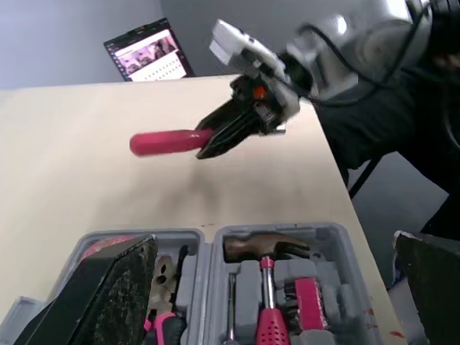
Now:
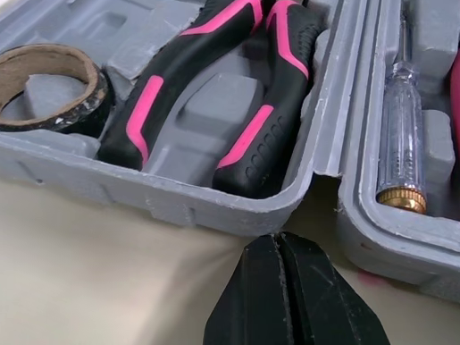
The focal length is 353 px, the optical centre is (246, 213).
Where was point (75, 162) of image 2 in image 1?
out of view
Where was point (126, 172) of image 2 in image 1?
out of view
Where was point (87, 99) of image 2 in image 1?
out of view
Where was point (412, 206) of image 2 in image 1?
out of view
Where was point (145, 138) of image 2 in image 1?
out of view
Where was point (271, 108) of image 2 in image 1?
out of view
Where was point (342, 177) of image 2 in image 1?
out of view
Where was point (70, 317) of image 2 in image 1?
out of view
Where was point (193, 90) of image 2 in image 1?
out of view
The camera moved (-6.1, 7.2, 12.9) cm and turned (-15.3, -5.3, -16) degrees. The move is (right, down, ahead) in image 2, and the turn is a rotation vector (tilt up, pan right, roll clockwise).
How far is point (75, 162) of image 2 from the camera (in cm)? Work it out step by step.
Match in image 1: out of view, so can't triangulate
Depth by eye ≈ 8.5 cm
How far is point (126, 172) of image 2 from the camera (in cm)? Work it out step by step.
Match in image 1: out of view, so can't triangulate
Depth by eye ≈ 8.4 cm
